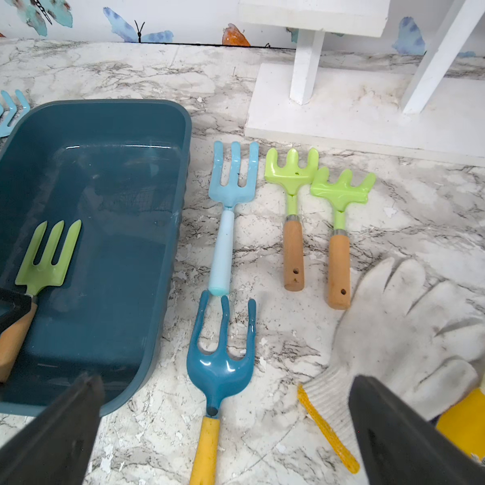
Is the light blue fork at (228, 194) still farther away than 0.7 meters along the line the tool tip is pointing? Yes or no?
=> no
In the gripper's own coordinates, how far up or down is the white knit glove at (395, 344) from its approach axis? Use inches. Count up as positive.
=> -5
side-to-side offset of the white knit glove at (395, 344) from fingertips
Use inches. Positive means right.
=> +7
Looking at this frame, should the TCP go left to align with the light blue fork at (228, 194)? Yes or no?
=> no
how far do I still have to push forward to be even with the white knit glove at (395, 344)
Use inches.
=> 6
